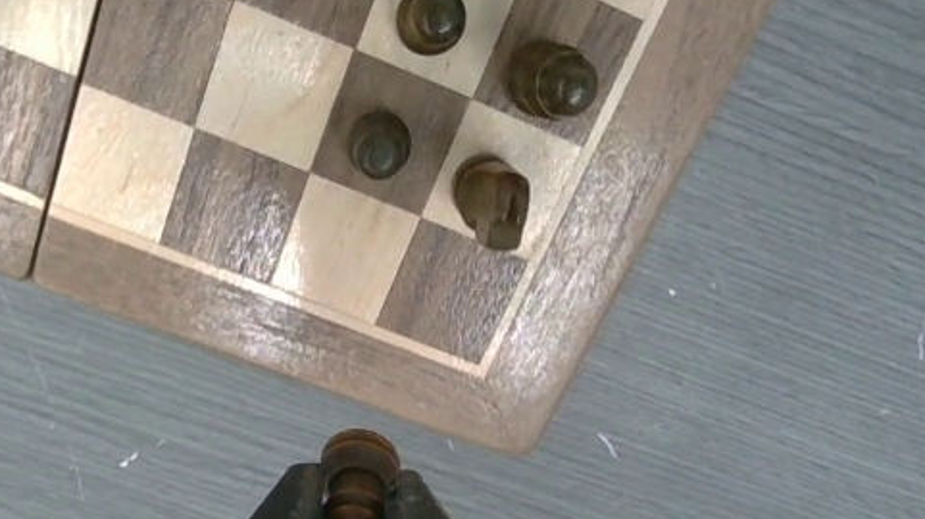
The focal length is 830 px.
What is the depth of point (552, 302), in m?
0.217
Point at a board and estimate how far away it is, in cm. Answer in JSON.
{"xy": [312, 268], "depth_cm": 21.4}
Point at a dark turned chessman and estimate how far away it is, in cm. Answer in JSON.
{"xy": [493, 187], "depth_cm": 17.3}
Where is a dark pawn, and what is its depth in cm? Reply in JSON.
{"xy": [429, 8], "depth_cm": 16.8}
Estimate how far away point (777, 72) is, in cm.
21.7
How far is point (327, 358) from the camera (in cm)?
22.4
